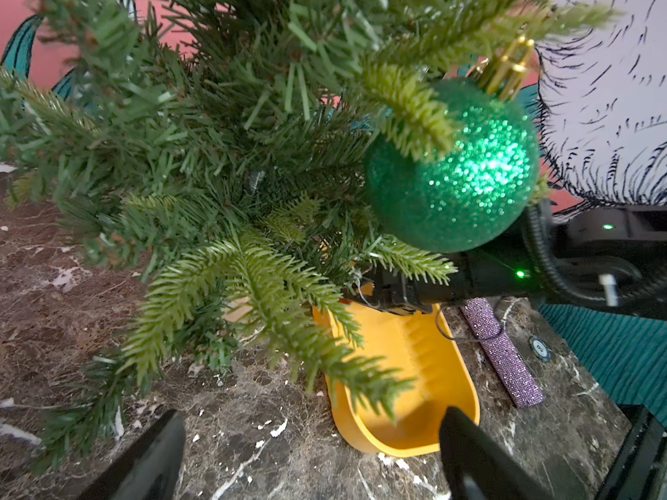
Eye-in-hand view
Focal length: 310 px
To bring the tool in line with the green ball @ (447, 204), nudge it right.
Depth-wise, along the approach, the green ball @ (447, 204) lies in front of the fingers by 3 cm.
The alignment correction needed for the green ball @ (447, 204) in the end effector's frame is 4 cm right and 6 cm up.
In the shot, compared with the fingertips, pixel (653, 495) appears lower.
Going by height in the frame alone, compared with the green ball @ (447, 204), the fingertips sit lower.
